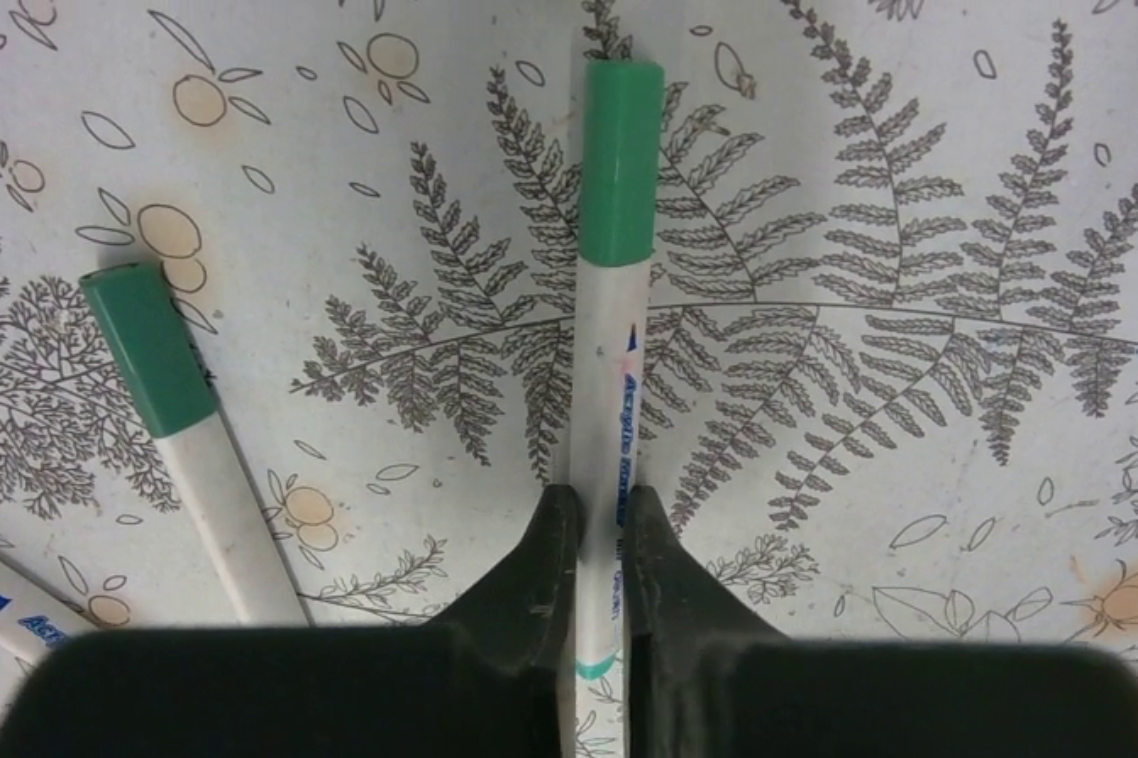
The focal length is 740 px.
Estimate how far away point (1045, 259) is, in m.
0.128
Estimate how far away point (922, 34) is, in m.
0.113
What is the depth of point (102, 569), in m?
0.165
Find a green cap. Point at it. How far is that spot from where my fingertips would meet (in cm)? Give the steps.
Where the fingertips would meet: pixel (604, 504), depth ≈ 14.9 cm
Green cap: pixel (624, 83), depth ≈ 10.8 cm
Forward = object depth − fingertip depth = 10.8 − 14.9 = -4.1 cm
Right of the fingertips ≈ 0.3 cm
Down from the fingertips ≈ -6.7 cm
Total distance = √(forward² + right² + down²) = √((-4.1)² + 0.3² + (-6.7)²) = 7.9 cm
